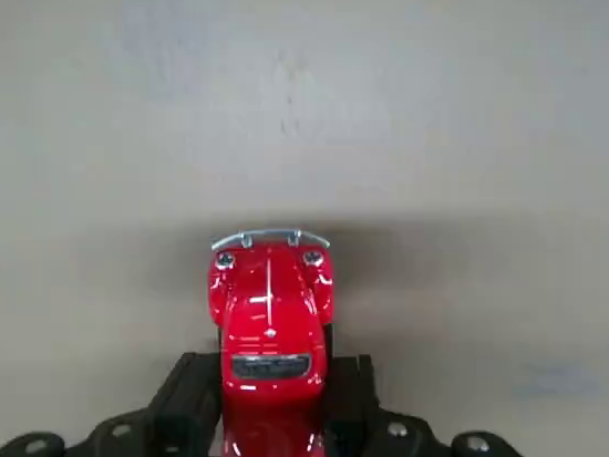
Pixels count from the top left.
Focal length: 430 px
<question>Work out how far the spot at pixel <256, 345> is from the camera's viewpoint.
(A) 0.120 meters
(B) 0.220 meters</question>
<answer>(A)</answer>
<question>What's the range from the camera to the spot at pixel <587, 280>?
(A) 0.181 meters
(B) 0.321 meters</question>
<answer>(A)</answer>
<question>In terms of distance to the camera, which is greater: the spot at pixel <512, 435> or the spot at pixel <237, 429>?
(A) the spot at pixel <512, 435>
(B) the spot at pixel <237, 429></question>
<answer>(A)</answer>
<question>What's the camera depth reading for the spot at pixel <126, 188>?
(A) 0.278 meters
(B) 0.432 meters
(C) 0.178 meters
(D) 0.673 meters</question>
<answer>(C)</answer>
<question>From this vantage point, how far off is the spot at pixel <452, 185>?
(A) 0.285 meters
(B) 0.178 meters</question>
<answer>(B)</answer>
